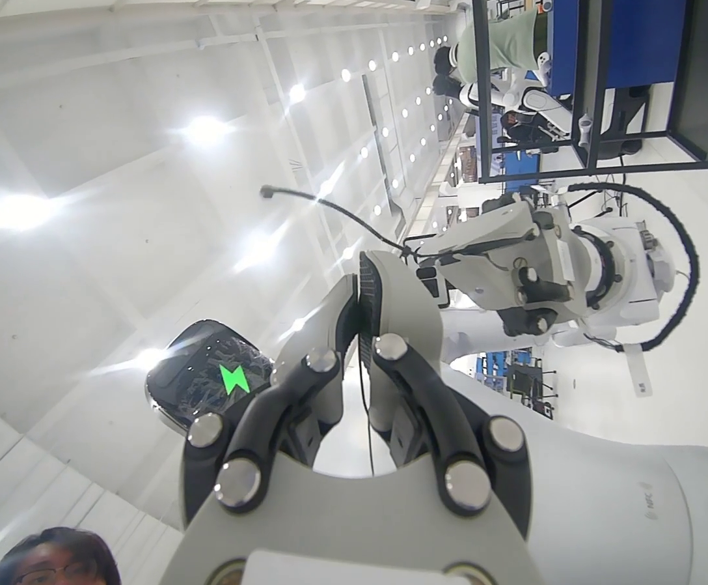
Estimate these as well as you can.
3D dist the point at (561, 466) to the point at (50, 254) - 151.5 in
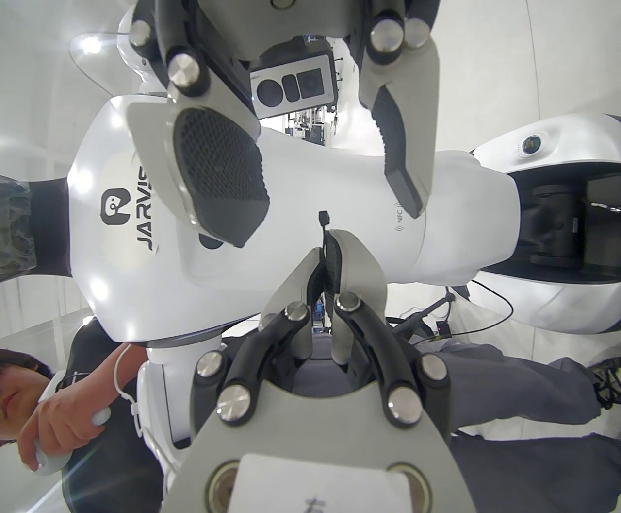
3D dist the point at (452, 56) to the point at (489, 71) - 15.8 in
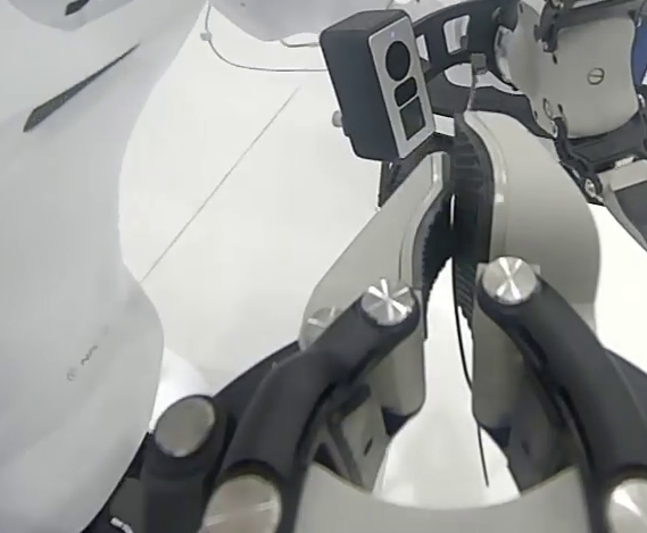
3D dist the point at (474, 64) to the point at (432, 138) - 2.6 in
